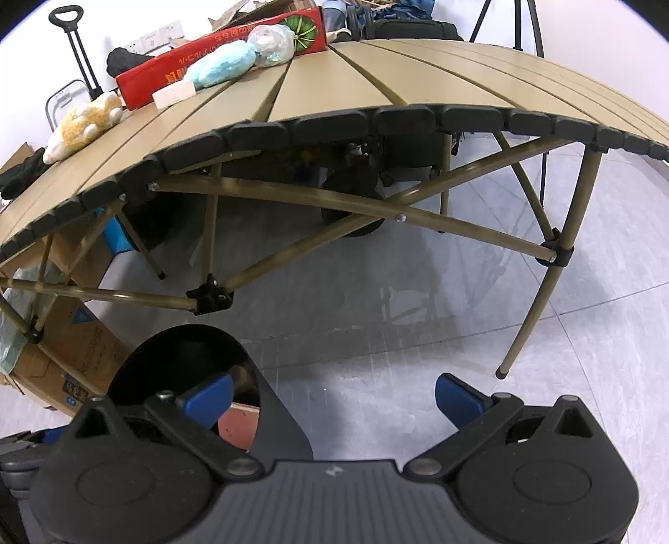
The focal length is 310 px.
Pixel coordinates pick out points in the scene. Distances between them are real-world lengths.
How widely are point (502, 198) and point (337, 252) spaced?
0.57 meters

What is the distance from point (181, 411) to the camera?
78 mm

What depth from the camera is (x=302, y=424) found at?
0.52m

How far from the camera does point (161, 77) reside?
1.036 ft

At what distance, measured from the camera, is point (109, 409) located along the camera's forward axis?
0.222 ft

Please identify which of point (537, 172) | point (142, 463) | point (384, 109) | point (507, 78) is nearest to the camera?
point (142, 463)

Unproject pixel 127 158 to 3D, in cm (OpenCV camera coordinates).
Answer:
(-11.6, -8.0, 13.0)

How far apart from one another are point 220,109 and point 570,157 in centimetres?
155.9

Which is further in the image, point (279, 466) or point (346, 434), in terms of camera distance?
point (346, 434)

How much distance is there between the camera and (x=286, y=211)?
0.94 meters

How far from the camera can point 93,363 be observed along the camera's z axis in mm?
520

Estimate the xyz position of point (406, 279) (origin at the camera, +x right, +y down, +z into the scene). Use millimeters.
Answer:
(160, -53, 699)

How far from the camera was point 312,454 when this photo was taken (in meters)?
0.48

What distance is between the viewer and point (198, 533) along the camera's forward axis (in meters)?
0.04

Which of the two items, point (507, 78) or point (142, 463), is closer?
point (142, 463)

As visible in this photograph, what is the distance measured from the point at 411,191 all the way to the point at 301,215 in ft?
2.34

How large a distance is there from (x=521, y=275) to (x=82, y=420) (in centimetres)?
79.9

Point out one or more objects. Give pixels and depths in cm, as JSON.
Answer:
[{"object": "pink block", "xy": [238, 422], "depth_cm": 45.5}, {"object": "red box", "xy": [198, 52], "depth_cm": 29.7}, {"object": "plastic bag", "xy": [272, 44], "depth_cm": 26.4}, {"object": "bin", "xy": [188, 356], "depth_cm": 37.1}, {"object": "tan slatted folding table", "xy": [376, 75], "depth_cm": 15.5}]
